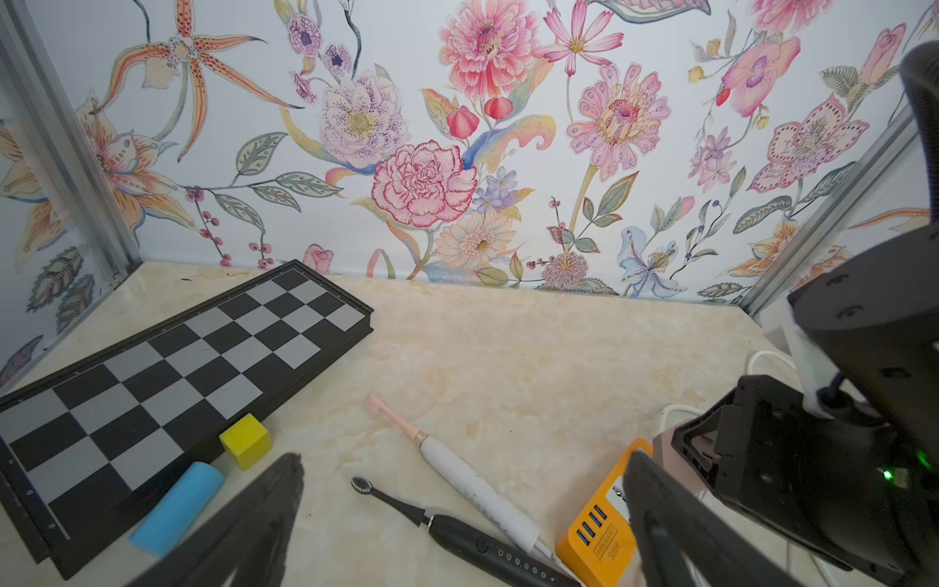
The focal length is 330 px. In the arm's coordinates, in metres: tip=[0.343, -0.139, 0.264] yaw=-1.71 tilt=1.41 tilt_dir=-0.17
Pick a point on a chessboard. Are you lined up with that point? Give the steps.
Chessboard: at (177, 366)
Spot straight below the gripper: below the picture
Offset right in the picture ≈ -0.256 m
Offset up in the picture ≈ 0.179 m
Picture right, in the arm's axes = (cos(yaw), sin(yaw)) = (cos(-1.71), sin(-1.71)) = (-0.139, -0.990)
Picture up, in the arm's axes = (-sin(yaw), cos(yaw)) = (0.990, -0.139)
Move = offset right · picture right + offset up · picture up = -0.256 · (-0.139, -0.990) + 0.179 · (0.990, -0.139) = (0.213, 0.229) m
Target = tip + move = (0.343, -0.139) + (0.213, 0.229) = (0.556, 0.090) m
Length of the move = √(0.213² + 0.229²) = 0.313 m
Lined up (within 0.02 m)? 0.313 ≥ 0.02, so no
